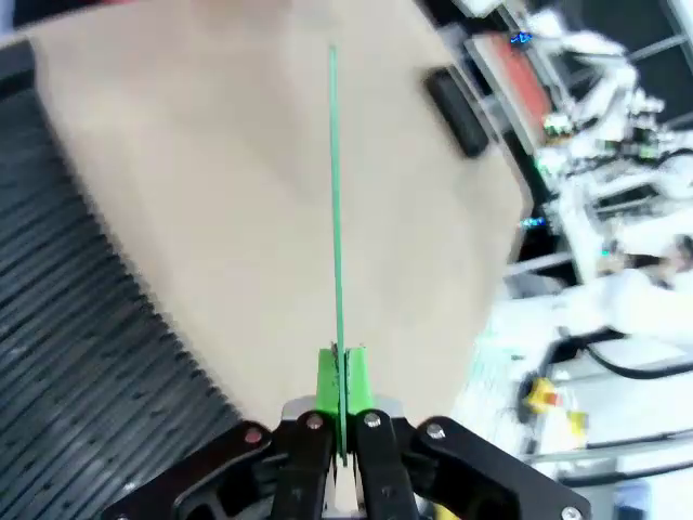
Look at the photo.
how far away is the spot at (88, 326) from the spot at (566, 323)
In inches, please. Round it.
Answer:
35 in.
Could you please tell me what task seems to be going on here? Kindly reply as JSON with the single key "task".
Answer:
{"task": "holding a thin, straight item upright in a gripper above a table"}
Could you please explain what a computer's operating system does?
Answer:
An operating system manages a computer's hardware and lets other programs run on it.
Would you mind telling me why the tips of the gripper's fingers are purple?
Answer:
The gripper's fingertips are actually bright green, not purple.
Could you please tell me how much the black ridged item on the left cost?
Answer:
Sorry, the photo can't show that.
